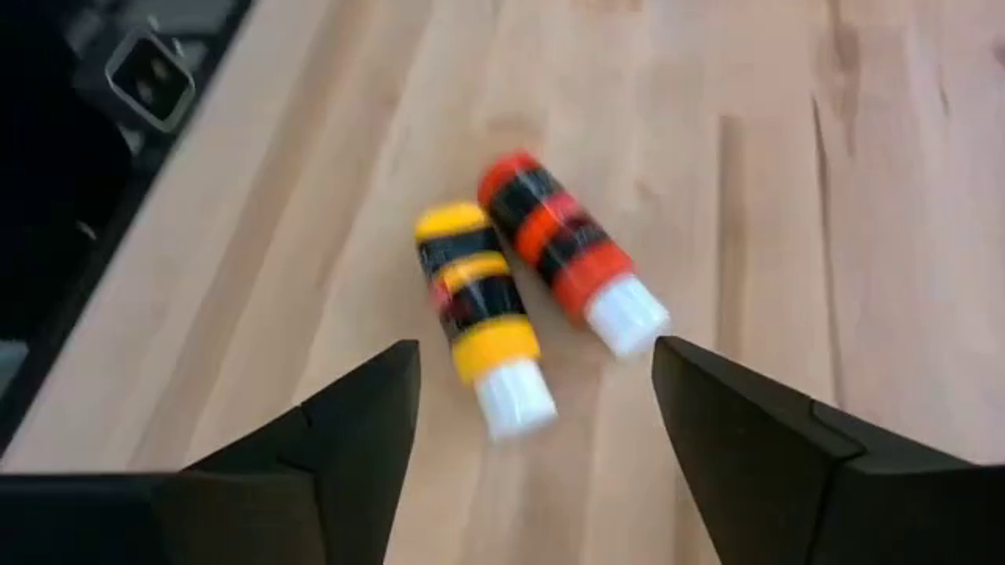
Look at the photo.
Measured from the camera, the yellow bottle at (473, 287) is 20.4 cm away.
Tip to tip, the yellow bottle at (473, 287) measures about 10.1 cm.
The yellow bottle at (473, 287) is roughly 3.2 cm across.
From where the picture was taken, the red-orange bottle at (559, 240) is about 20.7 cm away.
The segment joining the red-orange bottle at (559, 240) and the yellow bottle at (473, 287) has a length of 4.0 cm.
